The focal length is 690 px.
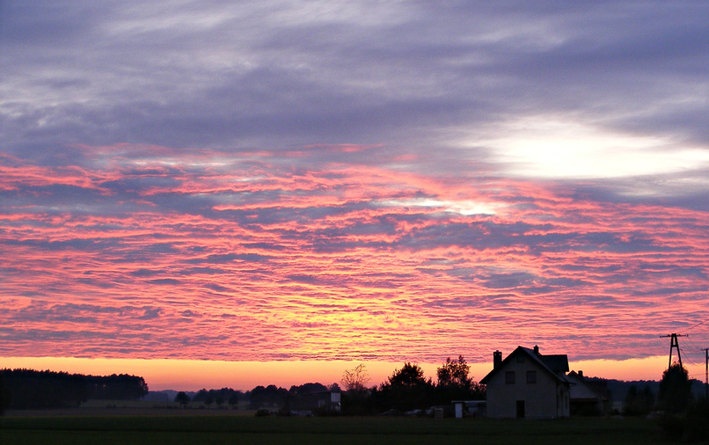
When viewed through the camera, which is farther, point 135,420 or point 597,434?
point 135,420

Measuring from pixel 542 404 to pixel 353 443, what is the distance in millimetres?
45718

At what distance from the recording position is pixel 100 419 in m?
73.9

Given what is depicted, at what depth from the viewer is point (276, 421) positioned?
6166cm

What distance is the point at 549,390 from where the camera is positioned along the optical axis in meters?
70.6

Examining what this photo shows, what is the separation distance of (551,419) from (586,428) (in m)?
21.5

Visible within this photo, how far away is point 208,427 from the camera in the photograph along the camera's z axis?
48.1m

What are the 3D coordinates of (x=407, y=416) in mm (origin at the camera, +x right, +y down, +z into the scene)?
(6065, 22105, 79000)

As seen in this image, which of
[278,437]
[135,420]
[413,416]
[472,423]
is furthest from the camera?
[413,416]

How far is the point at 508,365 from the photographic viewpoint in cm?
7319

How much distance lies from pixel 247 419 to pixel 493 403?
25628 millimetres

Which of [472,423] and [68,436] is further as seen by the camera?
[472,423]

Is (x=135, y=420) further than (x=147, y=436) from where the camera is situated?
Yes

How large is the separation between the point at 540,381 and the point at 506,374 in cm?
364

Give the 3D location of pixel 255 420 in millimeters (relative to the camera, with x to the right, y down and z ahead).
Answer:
(-9378, 18797, 65688)

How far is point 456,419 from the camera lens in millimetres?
69500

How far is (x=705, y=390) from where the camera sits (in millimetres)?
40875

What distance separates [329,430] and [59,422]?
30.7 metres

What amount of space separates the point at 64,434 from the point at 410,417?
138 ft

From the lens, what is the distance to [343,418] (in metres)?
75.4

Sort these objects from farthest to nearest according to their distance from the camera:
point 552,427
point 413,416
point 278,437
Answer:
point 413,416 → point 552,427 → point 278,437

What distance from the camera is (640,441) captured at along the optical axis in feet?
105

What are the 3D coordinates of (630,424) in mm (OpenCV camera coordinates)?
(19866, 14543, 49938)
